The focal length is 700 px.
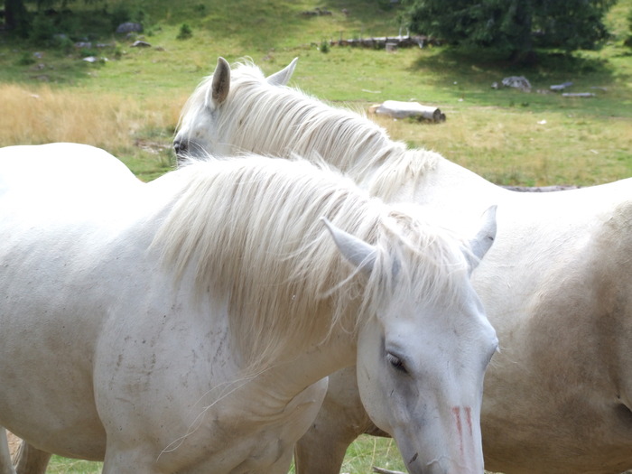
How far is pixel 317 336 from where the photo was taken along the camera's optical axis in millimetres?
2150

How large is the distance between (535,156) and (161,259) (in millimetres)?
10695

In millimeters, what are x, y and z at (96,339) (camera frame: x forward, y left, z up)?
(2402, 755, -353)

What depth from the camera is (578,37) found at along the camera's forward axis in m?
25.5

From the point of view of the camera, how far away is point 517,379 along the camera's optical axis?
303cm

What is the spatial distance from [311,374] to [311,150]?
1.75 metres

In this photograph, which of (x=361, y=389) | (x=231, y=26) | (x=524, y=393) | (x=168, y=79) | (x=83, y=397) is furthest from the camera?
(x=231, y=26)

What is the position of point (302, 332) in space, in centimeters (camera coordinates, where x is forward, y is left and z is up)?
(215, 4, -29)

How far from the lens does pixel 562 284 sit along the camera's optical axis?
292 centimetres

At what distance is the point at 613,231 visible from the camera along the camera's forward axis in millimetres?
2879

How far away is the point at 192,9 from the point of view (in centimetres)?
3259

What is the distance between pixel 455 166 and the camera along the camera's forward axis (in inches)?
145

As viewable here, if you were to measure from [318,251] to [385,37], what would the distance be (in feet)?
93.1

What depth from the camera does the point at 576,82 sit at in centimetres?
2372

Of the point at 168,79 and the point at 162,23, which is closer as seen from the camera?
the point at 168,79

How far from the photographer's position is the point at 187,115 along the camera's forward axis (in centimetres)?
439

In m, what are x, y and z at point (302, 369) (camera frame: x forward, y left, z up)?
(2.21, 0.04, -0.42)

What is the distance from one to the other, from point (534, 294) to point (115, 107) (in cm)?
1206

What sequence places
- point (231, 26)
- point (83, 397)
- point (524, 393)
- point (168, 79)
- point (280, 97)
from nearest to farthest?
point (83, 397), point (524, 393), point (280, 97), point (168, 79), point (231, 26)

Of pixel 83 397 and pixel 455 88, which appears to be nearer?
pixel 83 397

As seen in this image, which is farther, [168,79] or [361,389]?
[168,79]

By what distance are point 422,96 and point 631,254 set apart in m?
18.2

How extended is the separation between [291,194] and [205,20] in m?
30.9
